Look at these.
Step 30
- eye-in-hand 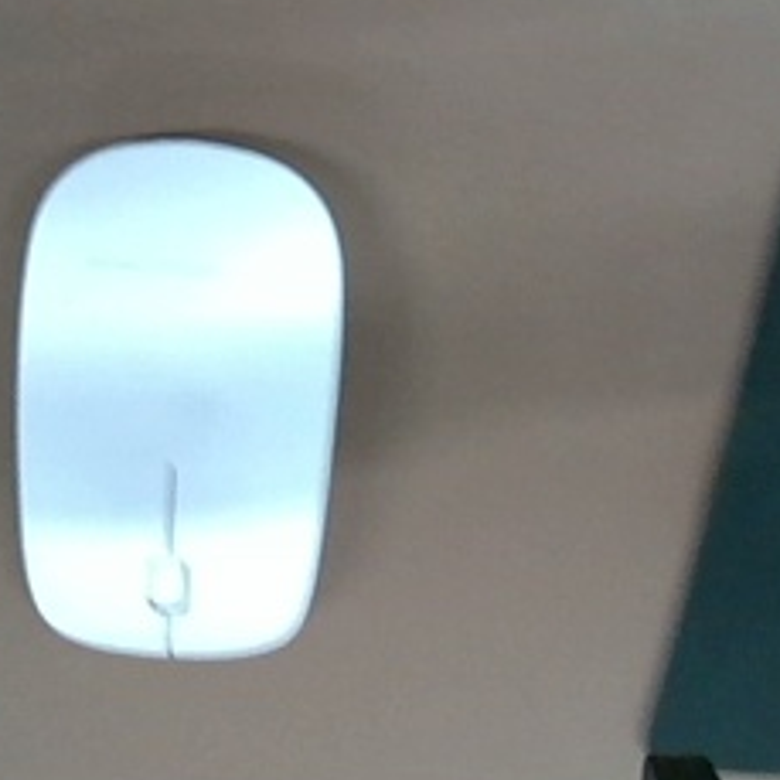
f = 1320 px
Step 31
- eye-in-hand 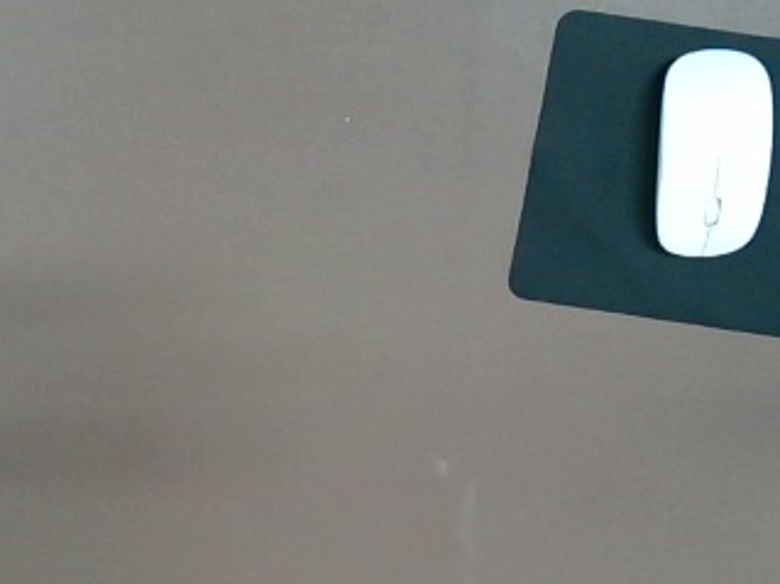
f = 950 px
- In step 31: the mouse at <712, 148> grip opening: 0.059m.
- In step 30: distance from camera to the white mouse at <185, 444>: 0.251m.
